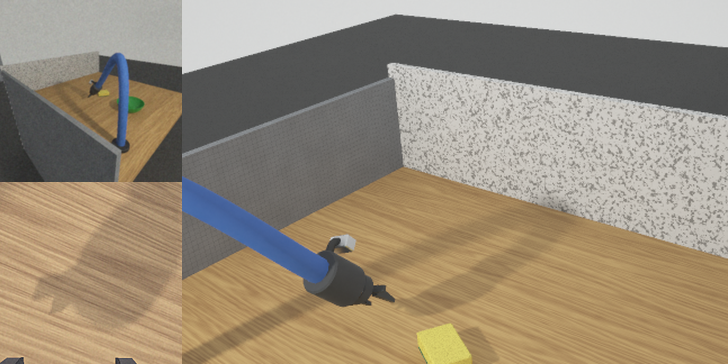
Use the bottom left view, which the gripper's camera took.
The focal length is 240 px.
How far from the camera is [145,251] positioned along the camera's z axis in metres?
0.26

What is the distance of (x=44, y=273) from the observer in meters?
0.20

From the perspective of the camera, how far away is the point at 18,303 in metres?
0.18

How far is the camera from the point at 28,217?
8.81 inches
